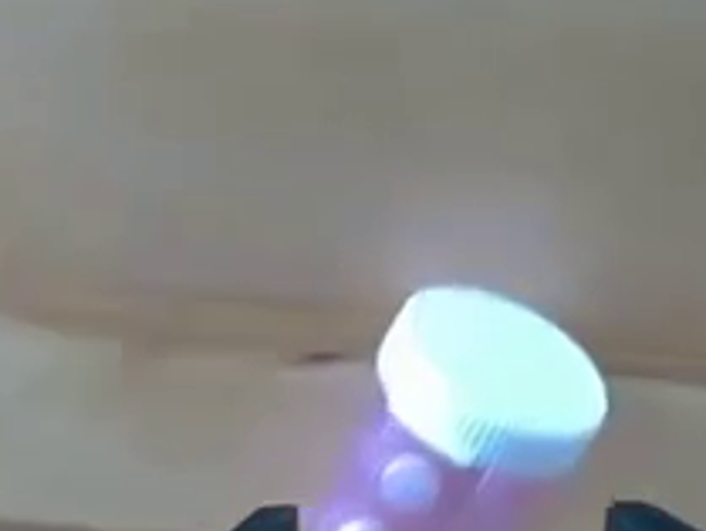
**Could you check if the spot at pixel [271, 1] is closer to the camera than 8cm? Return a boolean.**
false

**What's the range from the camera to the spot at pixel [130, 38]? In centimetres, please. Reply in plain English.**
Seen from the camera, the spot at pixel [130, 38] lies at a depth of 13.2cm.

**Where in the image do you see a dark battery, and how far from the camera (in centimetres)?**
I'd need a view that shows the dark battery, and this one doesn't.

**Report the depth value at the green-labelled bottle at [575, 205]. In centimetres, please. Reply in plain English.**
I don't see a green-labelled bottle.

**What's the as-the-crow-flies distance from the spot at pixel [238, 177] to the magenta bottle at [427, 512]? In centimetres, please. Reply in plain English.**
The segment joining the spot at pixel [238, 177] and the magenta bottle at [427, 512] has a length of 5.2cm.

